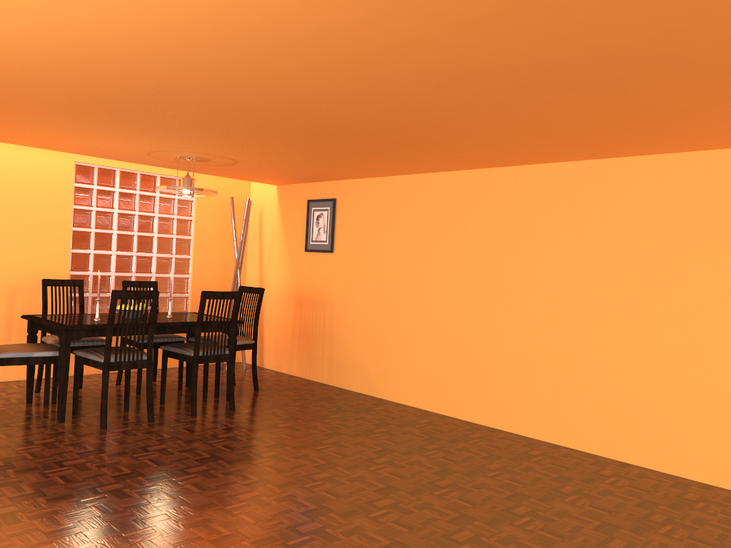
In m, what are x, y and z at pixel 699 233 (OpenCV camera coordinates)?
(1.74, -0.21, 3.30)

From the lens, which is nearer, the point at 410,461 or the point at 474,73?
the point at 474,73

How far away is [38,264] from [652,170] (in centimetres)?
435

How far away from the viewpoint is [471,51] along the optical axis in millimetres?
1993

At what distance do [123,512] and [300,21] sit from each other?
76.7 inches

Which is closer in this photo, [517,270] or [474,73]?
[474,73]

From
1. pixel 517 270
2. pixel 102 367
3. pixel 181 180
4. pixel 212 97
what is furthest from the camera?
pixel 181 180

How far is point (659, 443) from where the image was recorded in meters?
3.41

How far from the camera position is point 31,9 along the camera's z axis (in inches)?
72.6

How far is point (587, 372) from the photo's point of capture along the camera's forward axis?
371 cm

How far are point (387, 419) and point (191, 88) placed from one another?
2.52 meters

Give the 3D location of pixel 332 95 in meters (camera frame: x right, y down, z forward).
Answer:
(-0.14, -0.74, 2.62)

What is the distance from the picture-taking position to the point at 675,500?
2967mm

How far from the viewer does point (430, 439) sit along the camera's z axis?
380 cm

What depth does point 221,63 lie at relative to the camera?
2.25 m

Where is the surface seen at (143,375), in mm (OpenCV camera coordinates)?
(-1843, 846, 5264)

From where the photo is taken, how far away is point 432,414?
4.43 metres

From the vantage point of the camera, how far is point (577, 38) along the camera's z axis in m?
1.84

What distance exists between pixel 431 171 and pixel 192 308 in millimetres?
2653

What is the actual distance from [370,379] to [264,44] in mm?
3348

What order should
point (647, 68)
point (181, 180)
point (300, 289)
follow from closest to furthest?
1. point (647, 68)
2. point (181, 180)
3. point (300, 289)

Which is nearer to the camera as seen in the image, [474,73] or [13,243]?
[474,73]

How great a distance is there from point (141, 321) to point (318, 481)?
1.55 metres
